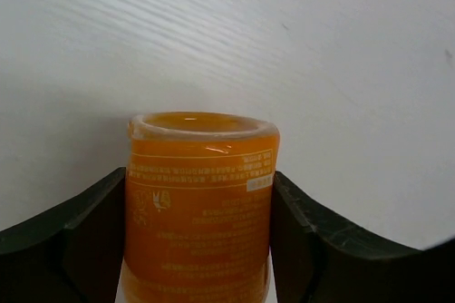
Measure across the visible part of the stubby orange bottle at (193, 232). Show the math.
True size: about 5.0 cm
Edge pixels: (125, 228), (268, 237)
Size in pixels = sqrt((268 - 125)^2 + (237 - 228)^2) = 143 px
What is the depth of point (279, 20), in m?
0.20
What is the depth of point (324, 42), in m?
0.21
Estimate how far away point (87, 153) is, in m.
0.19
